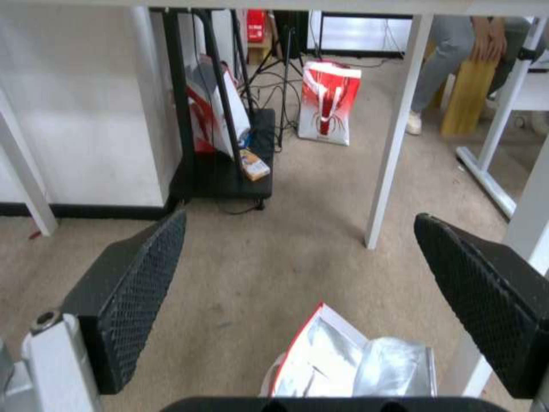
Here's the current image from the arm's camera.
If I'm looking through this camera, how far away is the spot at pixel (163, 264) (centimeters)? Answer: 9.4cm
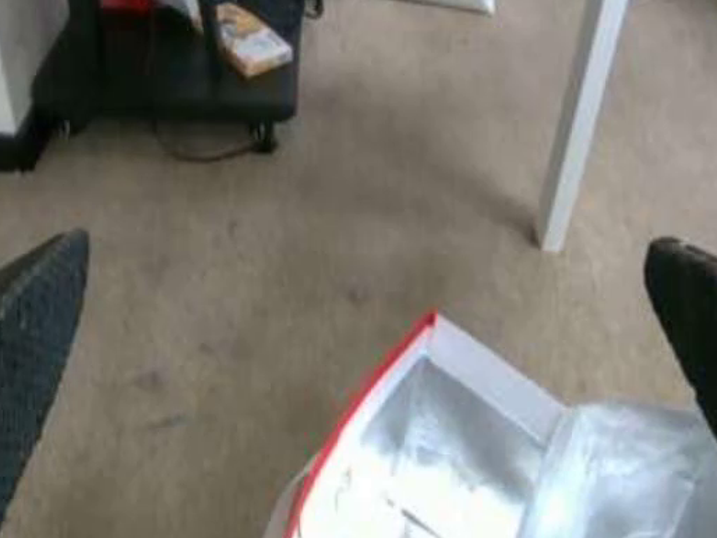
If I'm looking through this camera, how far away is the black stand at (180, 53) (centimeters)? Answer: 110.8cm
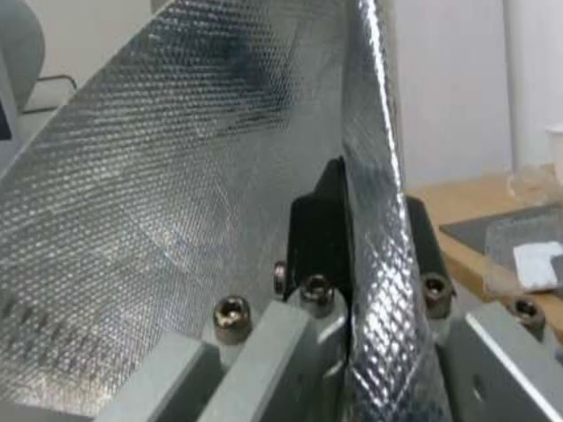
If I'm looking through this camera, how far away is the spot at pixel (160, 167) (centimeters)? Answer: 17.0cm
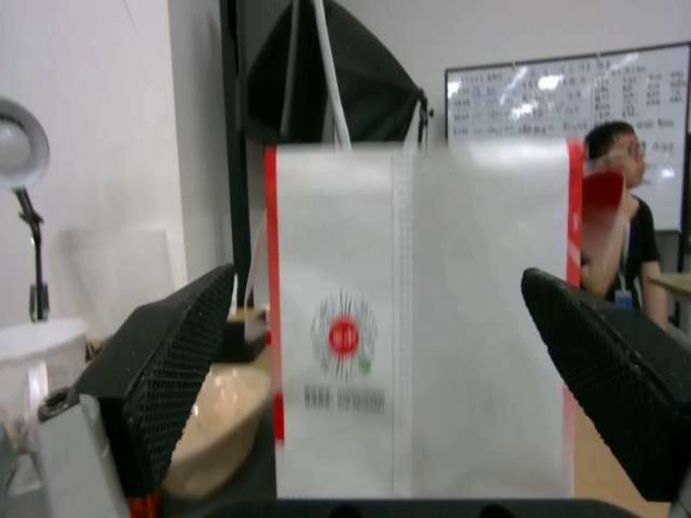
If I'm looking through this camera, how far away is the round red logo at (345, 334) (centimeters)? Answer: 33.1cm
